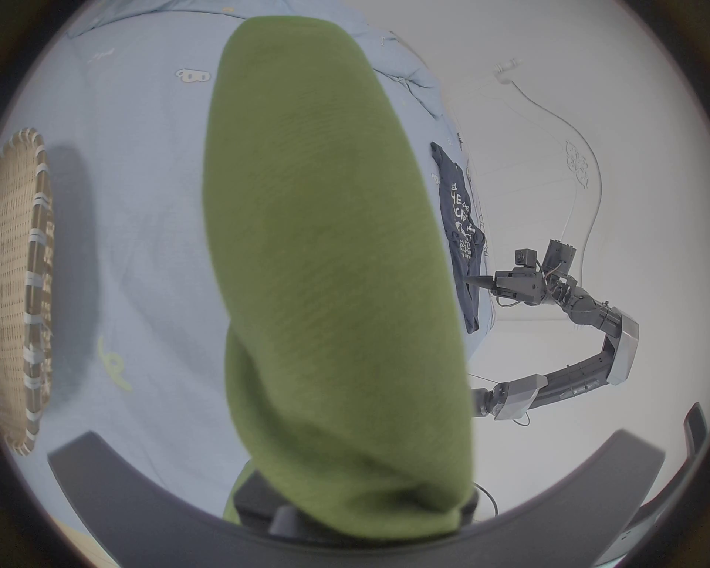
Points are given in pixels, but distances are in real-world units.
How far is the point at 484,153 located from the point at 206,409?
1.30 metres

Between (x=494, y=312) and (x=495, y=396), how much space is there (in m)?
0.55

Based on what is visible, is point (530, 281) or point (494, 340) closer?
point (530, 281)

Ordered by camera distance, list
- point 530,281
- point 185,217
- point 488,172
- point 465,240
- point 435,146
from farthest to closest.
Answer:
point 488,172
point 465,240
point 435,146
point 530,281
point 185,217

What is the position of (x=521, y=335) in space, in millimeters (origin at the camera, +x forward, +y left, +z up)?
(713, -793, -247)

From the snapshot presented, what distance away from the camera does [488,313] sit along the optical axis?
0.77m

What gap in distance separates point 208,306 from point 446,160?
2.361 feet

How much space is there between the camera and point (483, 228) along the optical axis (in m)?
0.82

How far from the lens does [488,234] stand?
32.23 inches

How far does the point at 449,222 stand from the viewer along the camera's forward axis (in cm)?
51.1

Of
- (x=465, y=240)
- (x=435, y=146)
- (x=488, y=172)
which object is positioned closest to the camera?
(x=435, y=146)

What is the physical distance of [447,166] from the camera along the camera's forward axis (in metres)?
0.53

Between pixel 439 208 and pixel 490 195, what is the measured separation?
542mm

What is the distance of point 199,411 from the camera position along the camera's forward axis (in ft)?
0.44

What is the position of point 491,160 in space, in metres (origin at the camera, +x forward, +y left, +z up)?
(0.731, -0.685, 0.624)

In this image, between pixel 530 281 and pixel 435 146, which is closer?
pixel 530 281

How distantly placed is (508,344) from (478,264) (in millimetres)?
463

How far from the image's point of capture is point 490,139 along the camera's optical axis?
705 mm

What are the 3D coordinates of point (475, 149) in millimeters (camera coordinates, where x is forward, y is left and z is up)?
(782, -641, 717)

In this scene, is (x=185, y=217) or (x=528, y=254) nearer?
(x=185, y=217)

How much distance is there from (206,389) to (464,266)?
0.65 m

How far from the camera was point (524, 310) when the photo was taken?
27.71 inches

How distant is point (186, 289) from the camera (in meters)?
0.14
